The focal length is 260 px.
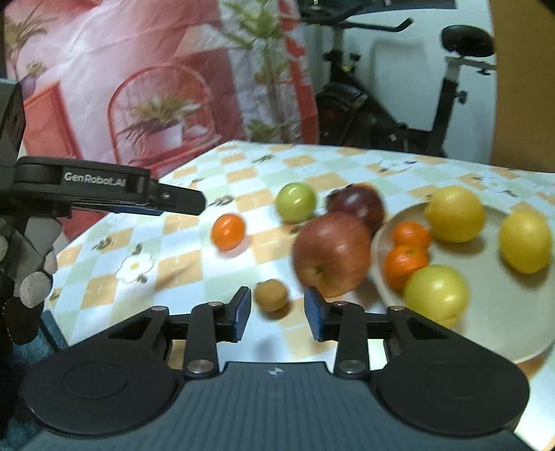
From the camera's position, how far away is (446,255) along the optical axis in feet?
0.679

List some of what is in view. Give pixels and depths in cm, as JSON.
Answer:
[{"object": "small brown fruit", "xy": [271, 295], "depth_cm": 18.5}, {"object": "plum", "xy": [357, 205], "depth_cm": 22.1}, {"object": "plate", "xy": [486, 333], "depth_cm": 13.3}, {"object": "green fruit", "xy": [296, 202], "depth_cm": 27.9}, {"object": "apple", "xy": [331, 255], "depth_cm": 17.2}]

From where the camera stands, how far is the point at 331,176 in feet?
1.306

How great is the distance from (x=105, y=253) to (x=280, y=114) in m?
0.983

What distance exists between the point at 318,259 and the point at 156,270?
0.632ft

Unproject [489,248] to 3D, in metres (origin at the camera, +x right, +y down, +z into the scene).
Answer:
(0.216, 0.020, 0.196)

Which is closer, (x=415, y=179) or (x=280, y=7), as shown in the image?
(x=415, y=179)

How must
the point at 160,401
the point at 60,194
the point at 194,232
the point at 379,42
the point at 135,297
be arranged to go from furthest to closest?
1. the point at 379,42
2. the point at 194,232
3. the point at 135,297
4. the point at 60,194
5. the point at 160,401

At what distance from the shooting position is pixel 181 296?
23.3 cm

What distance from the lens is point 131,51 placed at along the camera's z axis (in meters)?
0.641

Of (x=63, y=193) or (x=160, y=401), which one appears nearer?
(x=160, y=401)

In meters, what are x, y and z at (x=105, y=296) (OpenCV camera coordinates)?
(-0.197, 0.078, 0.245)

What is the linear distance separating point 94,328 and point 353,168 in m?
0.429

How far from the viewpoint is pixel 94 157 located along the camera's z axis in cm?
73.3

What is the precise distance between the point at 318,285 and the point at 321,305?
0.089m

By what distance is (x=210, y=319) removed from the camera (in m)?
0.082

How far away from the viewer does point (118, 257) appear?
30.5 centimetres

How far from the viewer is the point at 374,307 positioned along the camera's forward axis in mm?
187
